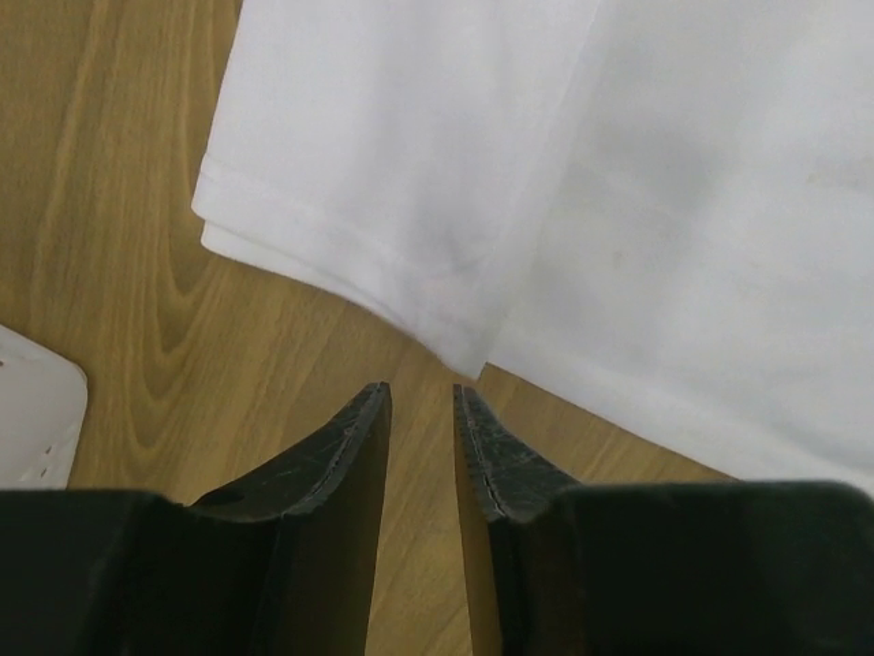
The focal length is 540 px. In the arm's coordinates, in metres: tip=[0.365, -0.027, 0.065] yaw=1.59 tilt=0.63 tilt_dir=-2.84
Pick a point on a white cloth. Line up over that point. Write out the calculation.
White cloth: pixel (608, 198)
Spot straight below the gripper: (450, 344)
Gap right in the picture ~ 0.051 m
Gap up in the picture ~ 0.051 m
Picture right, in the arm's axes = (cos(yaw), sin(yaw)) = (cos(1.59), sin(1.59)) = (-0.019, 1.000)
Picture up, in the arm's axes = (-sin(yaw), cos(yaw)) = (-1.000, -0.019)
Move = gap right * picture right + gap up * picture up = 0.051 * (-0.019, 1.000) + 0.051 * (-1.000, -0.019) = (-0.052, 0.050) m
Target = tip + move = (0.365, -0.027) + (-0.052, 0.050) = (0.313, 0.023) m
Distance to move = sqrt((-0.052)**2 + 0.050**2) = 0.072 m
Lined up before moving (within 0.02 m)? 0.072 >= 0.02, so no
